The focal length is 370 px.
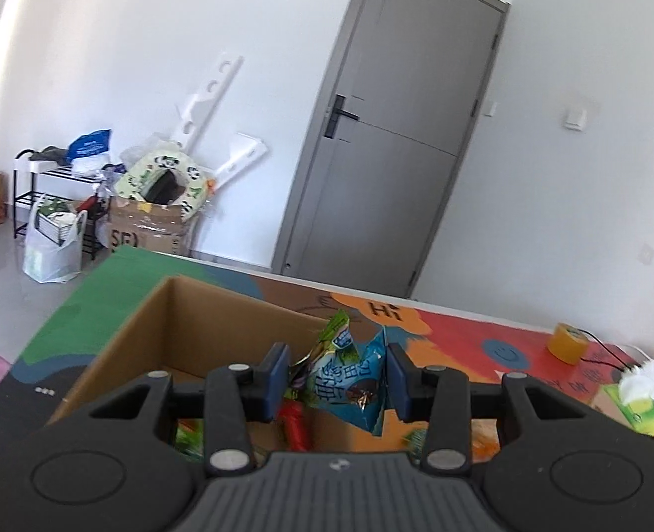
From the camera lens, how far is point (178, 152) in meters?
1.466

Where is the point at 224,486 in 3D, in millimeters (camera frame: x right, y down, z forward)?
(-17, 36, 52)

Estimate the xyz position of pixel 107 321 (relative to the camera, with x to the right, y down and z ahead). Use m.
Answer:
(-0.240, 0.060, 0.350)

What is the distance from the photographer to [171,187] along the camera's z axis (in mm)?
1557

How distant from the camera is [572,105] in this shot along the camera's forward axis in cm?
109.4

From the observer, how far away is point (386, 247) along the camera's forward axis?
2.103m

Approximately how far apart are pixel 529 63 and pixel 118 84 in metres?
2.057

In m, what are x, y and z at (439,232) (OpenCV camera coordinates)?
(0.637, -0.191, 2.041)

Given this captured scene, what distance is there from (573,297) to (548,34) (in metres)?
1.211

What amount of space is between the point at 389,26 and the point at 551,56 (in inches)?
32.64

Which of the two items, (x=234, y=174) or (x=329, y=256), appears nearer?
(x=234, y=174)

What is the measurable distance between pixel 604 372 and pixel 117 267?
2.907ft

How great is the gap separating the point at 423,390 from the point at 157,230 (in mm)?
1679

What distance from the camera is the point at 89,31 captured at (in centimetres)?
138.1

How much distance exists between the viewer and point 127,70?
4.979 ft

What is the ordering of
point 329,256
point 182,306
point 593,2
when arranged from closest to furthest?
point 182,306 < point 593,2 < point 329,256

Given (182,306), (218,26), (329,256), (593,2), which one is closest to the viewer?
(182,306)

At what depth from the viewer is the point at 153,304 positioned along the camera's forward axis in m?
0.257

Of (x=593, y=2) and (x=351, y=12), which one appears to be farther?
(x=351, y=12)

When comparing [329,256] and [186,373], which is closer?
[186,373]

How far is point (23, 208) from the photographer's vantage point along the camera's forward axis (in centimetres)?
162.6

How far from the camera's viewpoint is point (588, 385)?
20.10 inches

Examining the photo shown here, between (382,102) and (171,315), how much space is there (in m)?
1.770
